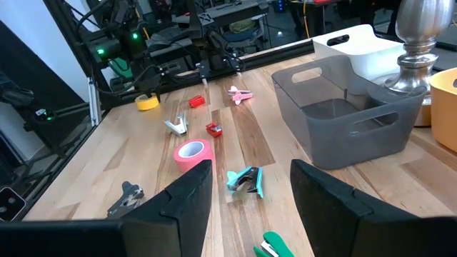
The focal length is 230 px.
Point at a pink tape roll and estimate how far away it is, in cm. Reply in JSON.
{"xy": [194, 152], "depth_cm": 38.4}
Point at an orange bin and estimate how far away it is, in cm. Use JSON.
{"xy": [443, 82], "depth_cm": 27.3}
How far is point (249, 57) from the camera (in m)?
0.78
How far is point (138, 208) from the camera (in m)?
0.06
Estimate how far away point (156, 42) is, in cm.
111.6
